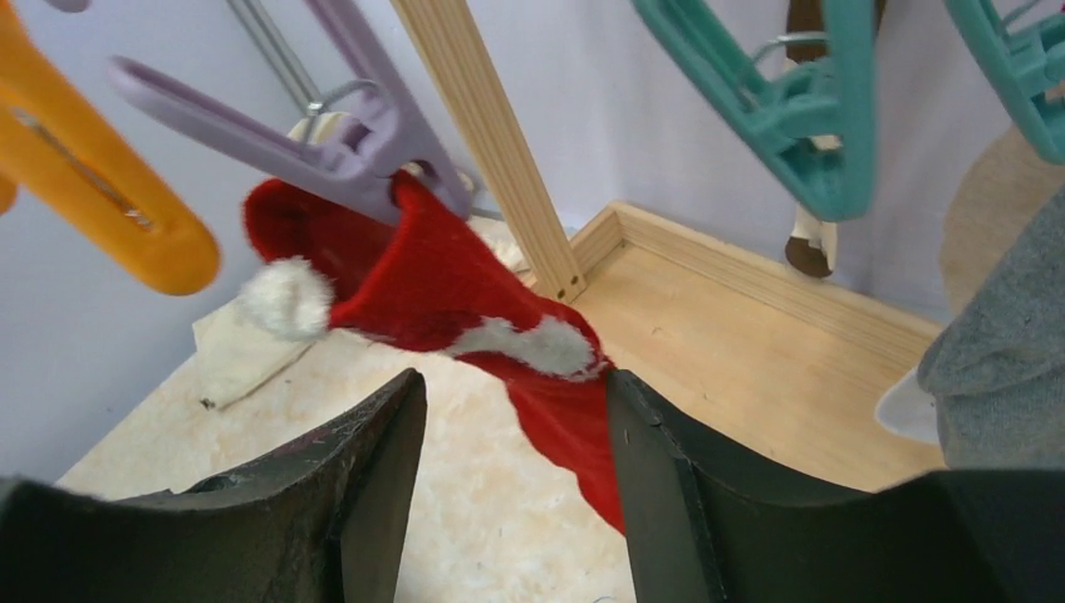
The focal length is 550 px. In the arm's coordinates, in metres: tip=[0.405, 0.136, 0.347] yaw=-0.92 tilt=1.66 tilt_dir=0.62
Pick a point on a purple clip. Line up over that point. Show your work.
Purple clip: at (364, 163)
Going straight down, the gripper lands at: (518, 380)
Offset right in the image ≈ -0.007 m
Offset up in the image ≈ -0.004 m
Image right, in the arm's axes = (cos(yaw), sin(yaw)) = (cos(-0.92), sin(-0.92)) = (0.606, -0.796)
Image up, in the arm's axes = (-sin(yaw), cos(yaw)) = (0.796, 0.606)
Move = offset right × image right + offset up × image up = -0.007 × (0.606, -0.796) + (-0.004) × (0.796, 0.606) = (-0.007, 0.003) m
New position = tip + move = (0.405, 0.136) + (-0.007, 0.003) = (0.398, 0.139) m
Distance to move = √((-0.007)² + 0.003²) = 0.008 m
Already lined up (within 0.02 m)? 0.008 < 0.02, so yes
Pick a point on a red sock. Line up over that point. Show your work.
Red sock: at (427, 277)
Going straight down, the gripper lands at: (518, 380)
Offset right in the image ≈ -0.003 m
Offset up in the image ≈ -0.010 m (as if seen from straight overhead; perspective puts the point's pixel above the landing spot)
Image right, in the arm's axes = (cos(yaw), sin(yaw)) = (cos(-0.92), sin(-0.92)) = (0.606, -0.796)
Image up, in the arm's axes = (-sin(yaw), cos(yaw)) = (0.796, 0.606)
Move = offset right × image right + offset up × image up = -0.003 × (0.606, -0.796) + (-0.010) × (0.796, 0.606) = (-0.010, -0.004) m
New position = tip + move = (0.405, 0.136) + (-0.010, -0.004) = (0.395, 0.132) m
Distance to move = √((-0.010)² + (-0.004)²) = 0.011 m
Already lined up (within 0.02 m)? 0.011 < 0.02, so yes
